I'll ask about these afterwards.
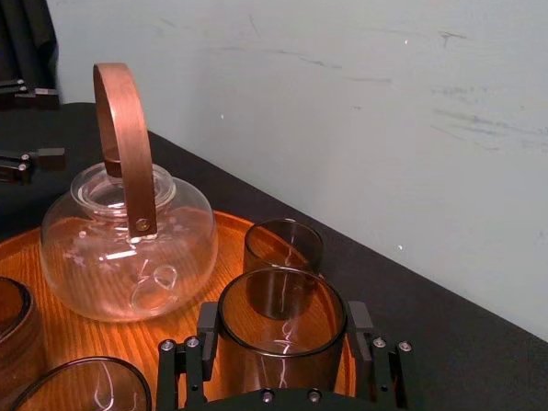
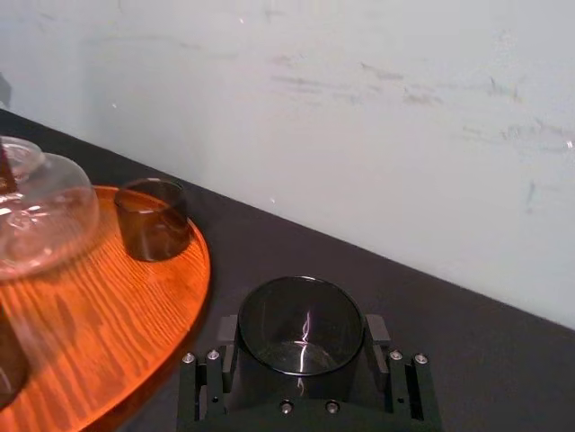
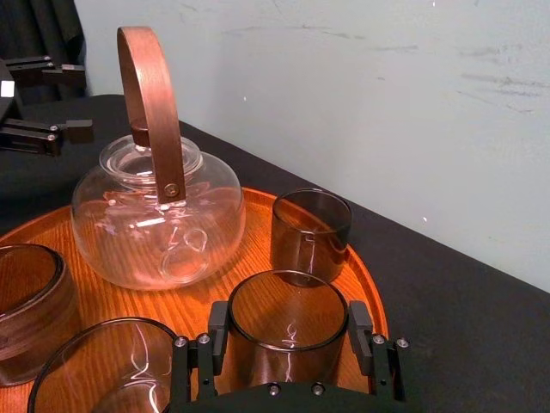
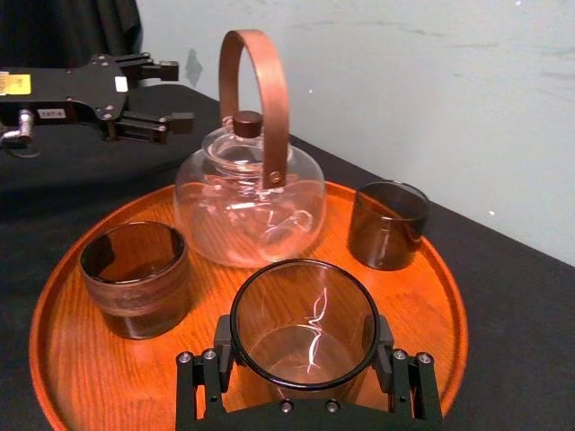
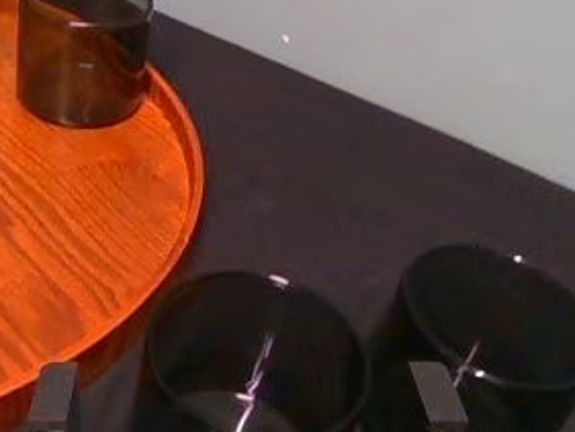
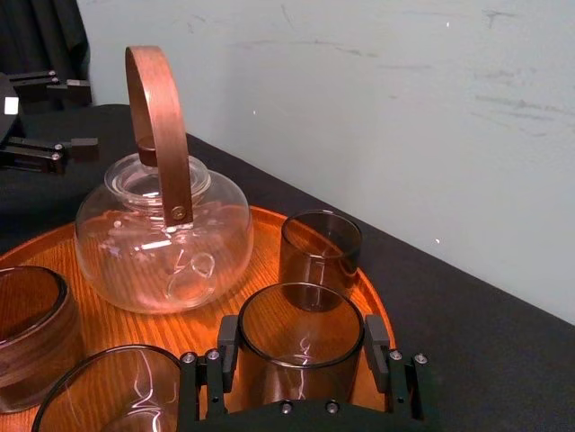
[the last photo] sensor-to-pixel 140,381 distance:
8 inches
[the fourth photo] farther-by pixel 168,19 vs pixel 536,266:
16 inches
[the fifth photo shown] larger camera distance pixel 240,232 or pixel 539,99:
pixel 539,99
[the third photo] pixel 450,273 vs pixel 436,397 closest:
pixel 436,397
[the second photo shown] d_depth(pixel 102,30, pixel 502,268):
6 inches
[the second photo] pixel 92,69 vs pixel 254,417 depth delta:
16 inches
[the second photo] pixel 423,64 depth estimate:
12 inches
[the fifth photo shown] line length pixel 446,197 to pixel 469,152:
2 inches
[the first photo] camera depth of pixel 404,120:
14 inches
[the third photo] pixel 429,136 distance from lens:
13 inches
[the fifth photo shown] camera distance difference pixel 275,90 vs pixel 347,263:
4 inches
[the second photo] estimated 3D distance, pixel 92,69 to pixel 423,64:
19 inches
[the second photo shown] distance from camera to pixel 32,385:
9 inches
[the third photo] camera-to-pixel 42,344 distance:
8 inches
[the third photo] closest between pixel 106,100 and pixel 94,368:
pixel 94,368
